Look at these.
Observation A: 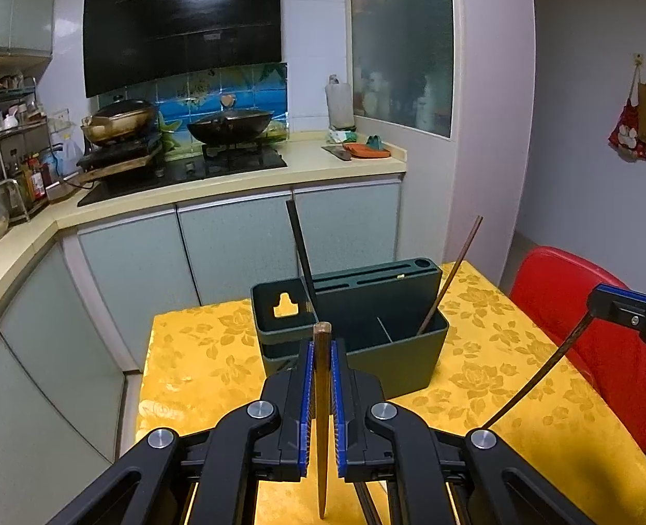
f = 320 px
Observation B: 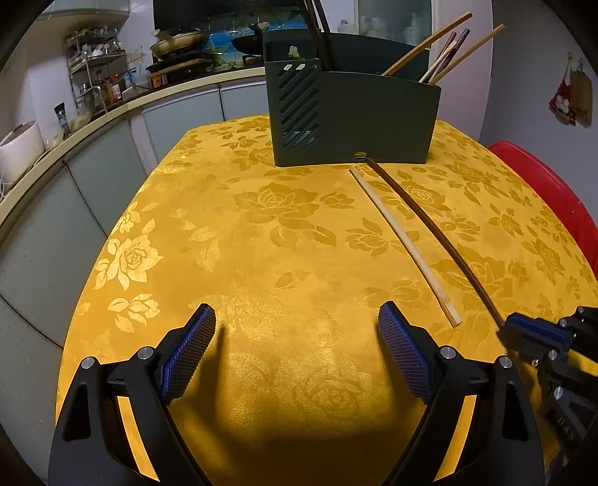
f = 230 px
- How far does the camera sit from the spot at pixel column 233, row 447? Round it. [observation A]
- Around 6 centimeters.
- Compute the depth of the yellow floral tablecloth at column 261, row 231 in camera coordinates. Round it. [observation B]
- Around 19 centimeters.
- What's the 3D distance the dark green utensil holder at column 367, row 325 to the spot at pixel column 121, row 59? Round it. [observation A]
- Around 134 centimeters.
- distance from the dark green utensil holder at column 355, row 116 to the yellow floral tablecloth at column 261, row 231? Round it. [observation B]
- Around 17 centimeters.
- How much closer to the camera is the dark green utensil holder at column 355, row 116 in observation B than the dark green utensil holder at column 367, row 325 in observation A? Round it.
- 14 centimeters.
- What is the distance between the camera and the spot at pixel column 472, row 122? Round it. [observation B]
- Around 63 centimeters.
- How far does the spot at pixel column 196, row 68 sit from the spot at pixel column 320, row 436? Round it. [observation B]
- Around 127 centimeters.
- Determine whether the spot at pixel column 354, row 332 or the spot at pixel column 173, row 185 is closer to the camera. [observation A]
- The spot at pixel column 354, row 332.
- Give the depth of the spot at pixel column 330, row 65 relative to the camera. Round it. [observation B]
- Around 20 centimeters.
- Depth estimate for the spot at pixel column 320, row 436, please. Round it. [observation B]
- Around 8 centimeters.
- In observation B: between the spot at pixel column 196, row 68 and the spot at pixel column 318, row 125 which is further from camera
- The spot at pixel column 196, row 68.
